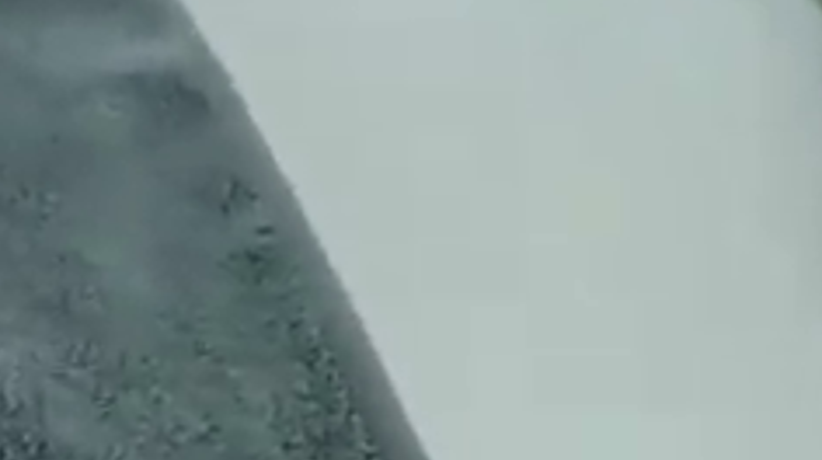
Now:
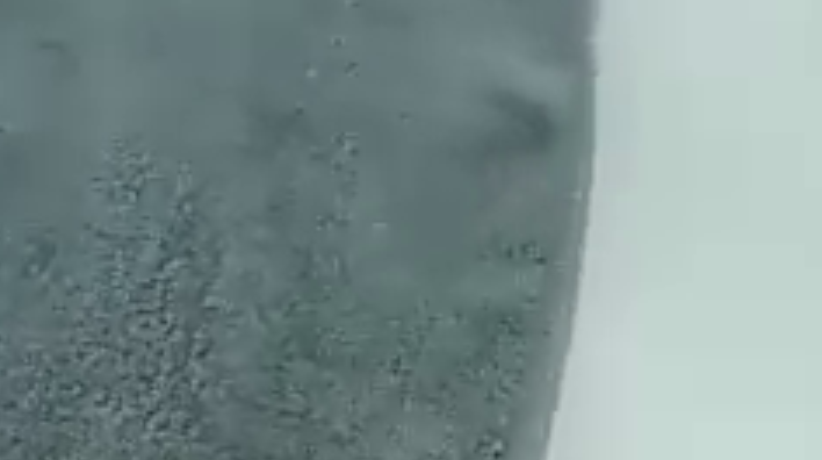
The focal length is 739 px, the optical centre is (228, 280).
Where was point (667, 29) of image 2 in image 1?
[453, 364]
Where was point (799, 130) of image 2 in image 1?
out of view
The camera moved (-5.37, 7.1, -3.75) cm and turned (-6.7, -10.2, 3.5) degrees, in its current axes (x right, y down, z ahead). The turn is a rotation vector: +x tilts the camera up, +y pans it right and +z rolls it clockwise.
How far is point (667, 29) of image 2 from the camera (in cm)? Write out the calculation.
In image 1: (453, 364)
Lens distortion: too large to triangulate
Estimated depth ≈ 18.1 cm
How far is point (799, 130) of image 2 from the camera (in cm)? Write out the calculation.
In image 1: out of view, so can't triangulate
Estimated depth ≈ 16.6 cm
